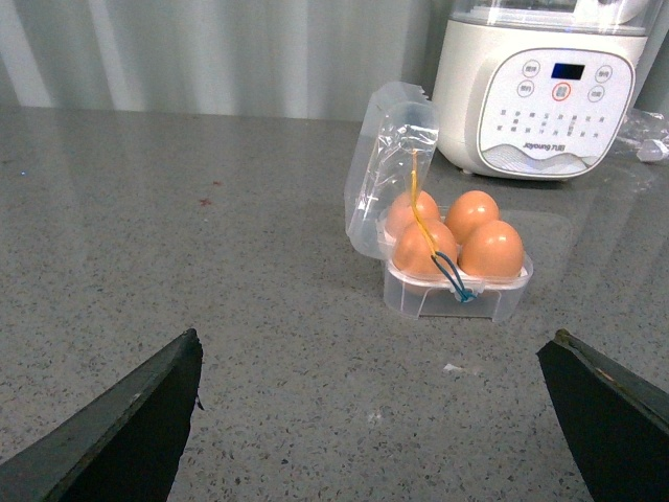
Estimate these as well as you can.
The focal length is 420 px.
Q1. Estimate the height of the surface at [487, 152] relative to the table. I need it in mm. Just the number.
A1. 47

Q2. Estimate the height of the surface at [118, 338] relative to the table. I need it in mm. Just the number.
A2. 0

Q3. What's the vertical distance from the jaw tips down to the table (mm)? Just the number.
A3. 112

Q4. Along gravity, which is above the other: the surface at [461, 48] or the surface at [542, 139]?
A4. surface at [461, 48]

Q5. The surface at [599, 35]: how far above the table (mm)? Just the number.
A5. 170

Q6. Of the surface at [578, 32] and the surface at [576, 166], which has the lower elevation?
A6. surface at [576, 166]

